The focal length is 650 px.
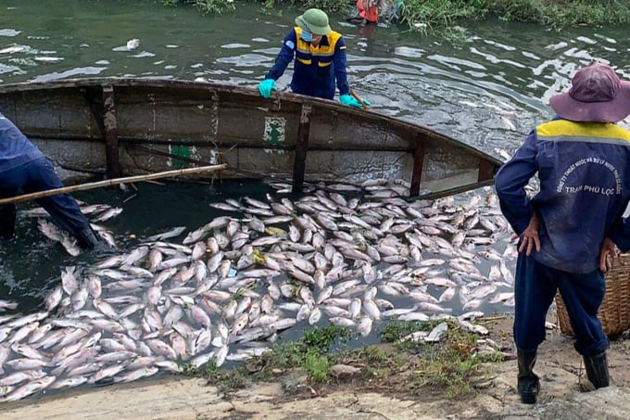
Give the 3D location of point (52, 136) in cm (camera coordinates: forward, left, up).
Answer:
(751, 302, 84)

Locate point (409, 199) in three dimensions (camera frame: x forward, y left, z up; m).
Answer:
(7.94, -1.14, 0.12)

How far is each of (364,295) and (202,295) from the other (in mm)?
1515

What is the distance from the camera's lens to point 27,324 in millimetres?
5461

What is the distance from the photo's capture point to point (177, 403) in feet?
14.5

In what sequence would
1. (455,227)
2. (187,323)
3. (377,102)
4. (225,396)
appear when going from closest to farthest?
(225,396), (187,323), (455,227), (377,102)

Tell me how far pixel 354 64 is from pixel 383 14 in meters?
3.84

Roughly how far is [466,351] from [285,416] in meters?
1.79

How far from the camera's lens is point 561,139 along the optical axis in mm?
3387

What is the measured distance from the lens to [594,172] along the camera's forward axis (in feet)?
11.0

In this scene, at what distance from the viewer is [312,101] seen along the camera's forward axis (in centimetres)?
739

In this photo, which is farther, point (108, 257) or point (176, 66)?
point (176, 66)

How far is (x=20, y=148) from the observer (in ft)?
19.6

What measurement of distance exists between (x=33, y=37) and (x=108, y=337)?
9.65 metres

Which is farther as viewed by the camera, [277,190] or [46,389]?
[277,190]

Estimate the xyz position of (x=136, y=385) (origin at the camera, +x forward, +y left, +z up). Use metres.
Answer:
(4.92, 1.34, -1.32)

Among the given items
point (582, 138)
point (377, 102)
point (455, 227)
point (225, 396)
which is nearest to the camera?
point (582, 138)

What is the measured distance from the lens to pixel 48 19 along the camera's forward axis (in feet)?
46.6

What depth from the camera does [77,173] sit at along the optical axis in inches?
302

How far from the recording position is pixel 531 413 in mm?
3617

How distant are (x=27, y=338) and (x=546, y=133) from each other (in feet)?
14.0

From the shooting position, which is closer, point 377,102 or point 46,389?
point 46,389

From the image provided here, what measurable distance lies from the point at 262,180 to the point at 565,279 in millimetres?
4905
